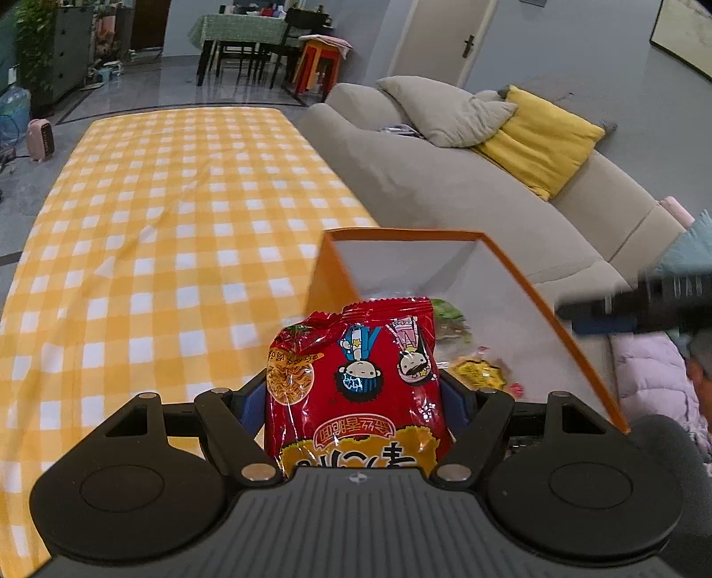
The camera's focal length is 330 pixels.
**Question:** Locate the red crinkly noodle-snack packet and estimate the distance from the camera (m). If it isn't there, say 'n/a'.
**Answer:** 356,383, 0.115 m

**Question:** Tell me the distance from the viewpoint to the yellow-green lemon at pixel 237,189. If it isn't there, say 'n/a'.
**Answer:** n/a

